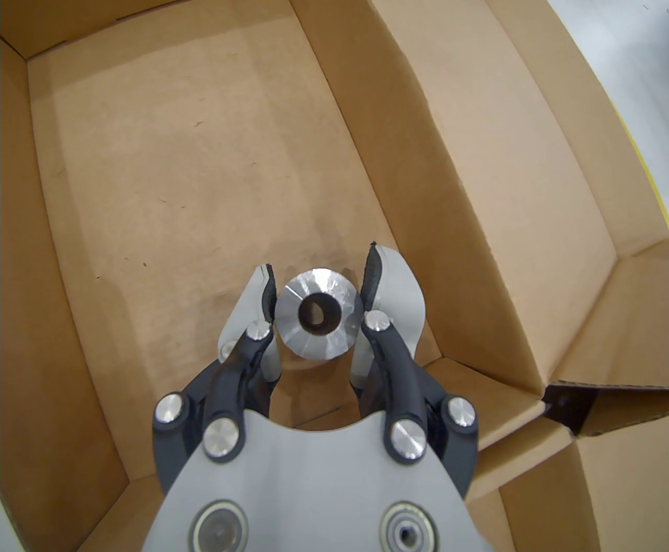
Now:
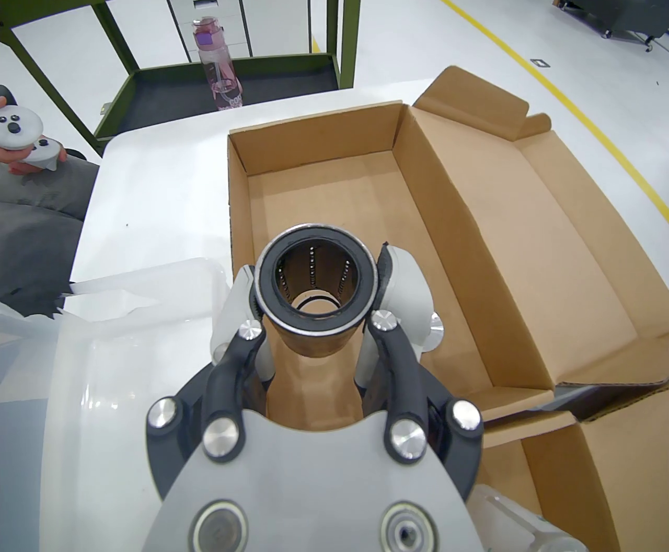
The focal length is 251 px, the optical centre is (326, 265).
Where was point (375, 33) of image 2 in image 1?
out of view
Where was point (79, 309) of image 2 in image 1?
out of view
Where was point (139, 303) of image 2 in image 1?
out of view
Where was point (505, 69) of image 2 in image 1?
out of view
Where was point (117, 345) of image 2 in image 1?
out of view
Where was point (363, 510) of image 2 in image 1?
on the gripper
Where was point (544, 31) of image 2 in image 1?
out of view
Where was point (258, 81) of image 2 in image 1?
out of view
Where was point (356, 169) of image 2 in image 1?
[216, 17]
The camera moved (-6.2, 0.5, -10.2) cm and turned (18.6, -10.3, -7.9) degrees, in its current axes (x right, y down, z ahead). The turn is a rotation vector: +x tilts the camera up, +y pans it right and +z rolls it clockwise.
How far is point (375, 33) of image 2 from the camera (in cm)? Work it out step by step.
Match in image 1: out of view, so can't triangulate
Depth: about 176.3 cm
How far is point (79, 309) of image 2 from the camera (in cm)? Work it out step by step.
Match in image 1: out of view, so can't triangulate
Depth: about 20.2 cm
